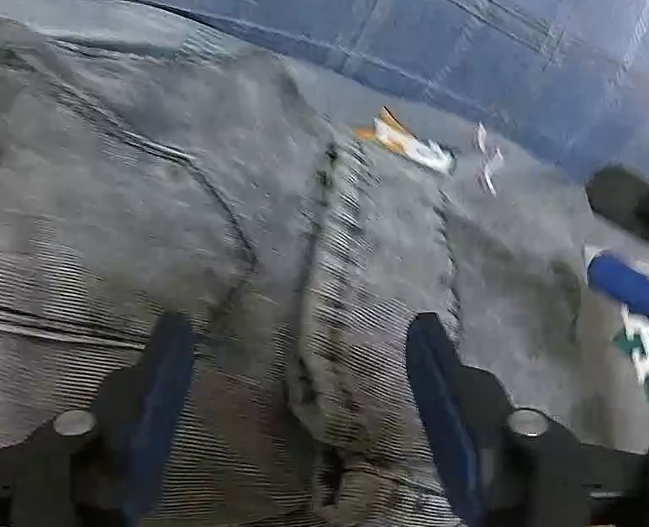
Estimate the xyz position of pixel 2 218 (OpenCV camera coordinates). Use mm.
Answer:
(-115, -13, 159)

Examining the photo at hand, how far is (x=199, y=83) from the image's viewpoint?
25.7 centimetres

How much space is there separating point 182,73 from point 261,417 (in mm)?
181

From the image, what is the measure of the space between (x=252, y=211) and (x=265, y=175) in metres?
0.024

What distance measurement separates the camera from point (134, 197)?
8.09 inches

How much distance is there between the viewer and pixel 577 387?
11.37 inches

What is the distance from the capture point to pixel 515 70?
0.383 meters

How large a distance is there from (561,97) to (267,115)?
28.4 centimetres

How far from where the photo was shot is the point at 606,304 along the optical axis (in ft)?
1.132

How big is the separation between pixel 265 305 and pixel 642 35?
0.413m

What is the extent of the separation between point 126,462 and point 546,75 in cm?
42.6

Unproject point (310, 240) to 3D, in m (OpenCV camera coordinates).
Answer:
(-0.006, -0.010, 0.241)

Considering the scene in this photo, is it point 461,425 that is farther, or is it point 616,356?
point 616,356

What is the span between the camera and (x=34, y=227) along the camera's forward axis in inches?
6.53

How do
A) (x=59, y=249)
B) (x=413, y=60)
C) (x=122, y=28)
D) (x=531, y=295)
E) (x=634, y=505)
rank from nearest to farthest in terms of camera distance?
(x=634, y=505), (x=59, y=249), (x=122, y=28), (x=531, y=295), (x=413, y=60)

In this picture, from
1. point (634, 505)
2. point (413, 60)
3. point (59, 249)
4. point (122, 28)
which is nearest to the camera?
point (634, 505)

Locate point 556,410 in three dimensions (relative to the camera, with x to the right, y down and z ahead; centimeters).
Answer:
(13.4, 8.8, 27.0)

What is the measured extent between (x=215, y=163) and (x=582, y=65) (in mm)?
335

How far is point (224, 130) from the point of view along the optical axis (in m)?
0.249

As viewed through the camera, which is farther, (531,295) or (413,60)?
(413,60)

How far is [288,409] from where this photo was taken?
191mm

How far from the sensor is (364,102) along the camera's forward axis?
1.132 feet

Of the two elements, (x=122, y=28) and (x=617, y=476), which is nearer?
(x=617, y=476)
